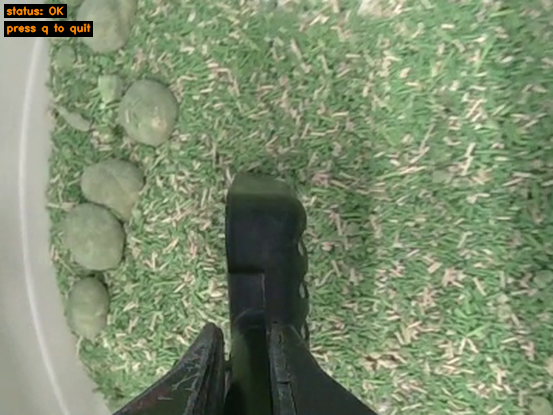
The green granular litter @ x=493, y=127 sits 0.237m from the camera.
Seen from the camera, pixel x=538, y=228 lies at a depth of 0.234m.
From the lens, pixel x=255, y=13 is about 0.288m away.
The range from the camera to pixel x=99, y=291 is 0.294m.
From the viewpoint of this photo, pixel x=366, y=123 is 0.259m away.
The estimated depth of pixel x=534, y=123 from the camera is 0.232m.
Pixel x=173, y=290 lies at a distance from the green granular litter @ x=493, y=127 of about 0.172m.
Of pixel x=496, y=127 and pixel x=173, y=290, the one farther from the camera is pixel x=173, y=290.
